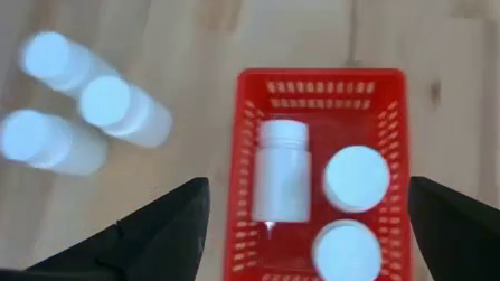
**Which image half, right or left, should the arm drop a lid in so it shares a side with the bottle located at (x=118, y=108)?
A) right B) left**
B) left

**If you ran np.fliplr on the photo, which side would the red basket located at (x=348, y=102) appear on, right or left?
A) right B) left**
B) left

